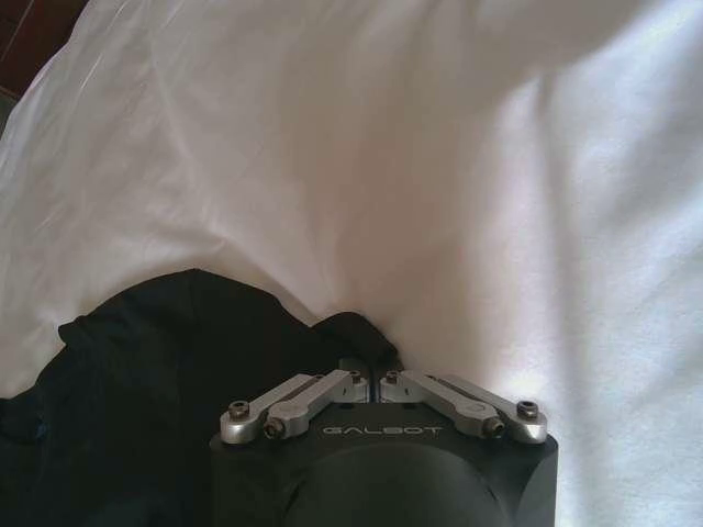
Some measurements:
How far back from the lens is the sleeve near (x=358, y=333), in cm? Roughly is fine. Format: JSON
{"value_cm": 20}
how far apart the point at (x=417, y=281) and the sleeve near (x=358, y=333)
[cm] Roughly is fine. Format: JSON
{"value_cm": 4}
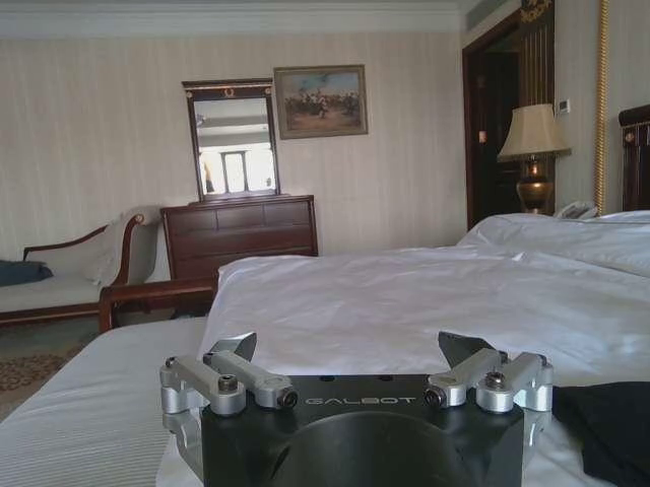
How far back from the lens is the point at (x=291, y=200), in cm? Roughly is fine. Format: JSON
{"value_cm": 315}
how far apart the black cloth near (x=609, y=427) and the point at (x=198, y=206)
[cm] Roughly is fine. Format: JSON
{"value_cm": 293}
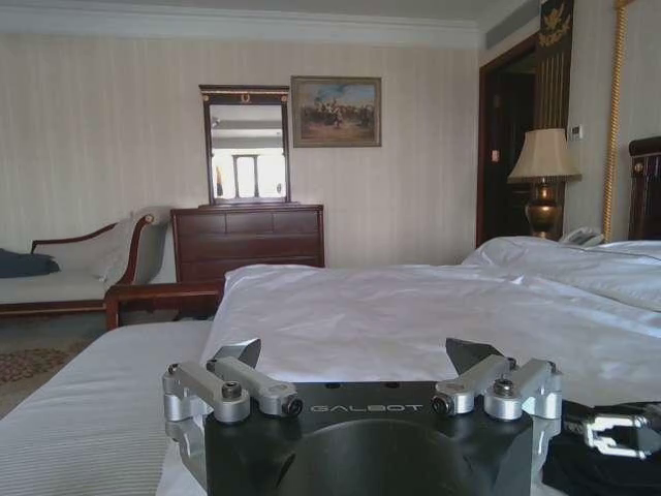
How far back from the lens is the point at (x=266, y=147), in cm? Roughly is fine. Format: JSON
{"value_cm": 351}
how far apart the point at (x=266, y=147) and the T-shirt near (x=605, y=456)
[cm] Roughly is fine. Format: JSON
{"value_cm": 339}
